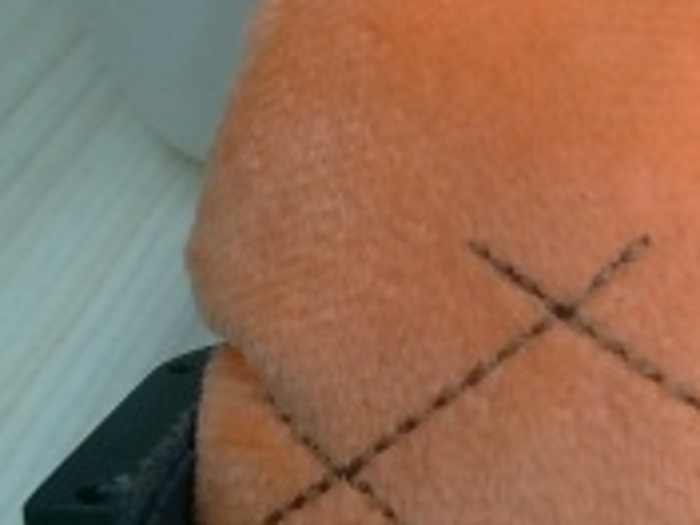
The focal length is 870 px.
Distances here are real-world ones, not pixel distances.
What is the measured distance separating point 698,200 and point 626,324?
0.011 metres

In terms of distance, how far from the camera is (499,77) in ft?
0.221

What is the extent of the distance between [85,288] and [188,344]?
33mm

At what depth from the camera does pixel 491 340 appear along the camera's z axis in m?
0.063

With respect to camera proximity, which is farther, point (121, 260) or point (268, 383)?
point (121, 260)

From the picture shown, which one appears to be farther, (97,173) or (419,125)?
(97,173)

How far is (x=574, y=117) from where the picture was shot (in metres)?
0.065

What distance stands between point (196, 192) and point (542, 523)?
0.195 m

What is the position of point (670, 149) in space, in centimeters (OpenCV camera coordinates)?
(2.4, -0.9, 6.3)

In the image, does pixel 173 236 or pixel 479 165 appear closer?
pixel 479 165

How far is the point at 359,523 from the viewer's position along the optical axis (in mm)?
64

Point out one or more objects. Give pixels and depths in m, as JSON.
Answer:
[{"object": "orange plush", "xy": [574, 423], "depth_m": 0.060}]

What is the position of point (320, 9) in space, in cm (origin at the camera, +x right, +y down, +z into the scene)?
(-0.2, -2.1, 7.5)

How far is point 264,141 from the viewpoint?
0.073 meters

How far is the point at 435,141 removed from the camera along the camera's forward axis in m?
0.068

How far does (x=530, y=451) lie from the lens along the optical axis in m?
0.061

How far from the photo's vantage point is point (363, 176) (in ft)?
0.226

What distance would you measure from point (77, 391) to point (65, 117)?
0.272 ft
